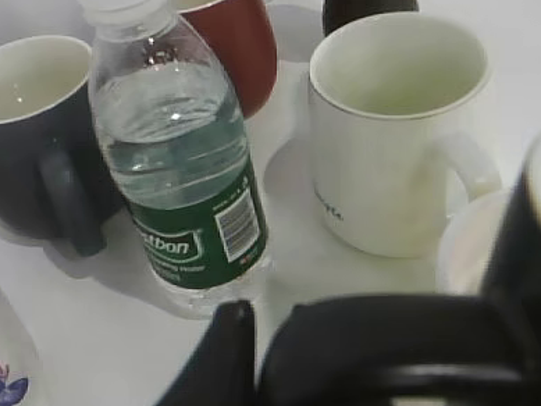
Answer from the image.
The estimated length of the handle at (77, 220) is 5.5 cm.
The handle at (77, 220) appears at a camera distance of 32.6 cm.
